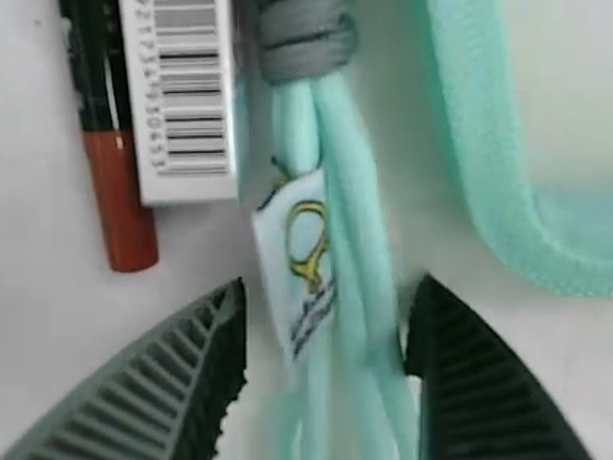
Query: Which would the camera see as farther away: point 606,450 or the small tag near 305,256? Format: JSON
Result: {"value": "point 606,450"}
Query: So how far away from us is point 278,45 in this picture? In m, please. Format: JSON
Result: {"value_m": 0.108}
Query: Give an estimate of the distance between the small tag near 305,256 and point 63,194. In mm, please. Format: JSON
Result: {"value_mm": 56}
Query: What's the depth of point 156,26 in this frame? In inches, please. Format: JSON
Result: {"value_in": 4.1}
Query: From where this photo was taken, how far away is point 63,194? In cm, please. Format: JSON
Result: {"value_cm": 13.7}
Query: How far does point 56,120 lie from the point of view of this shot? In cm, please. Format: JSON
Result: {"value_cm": 13.1}
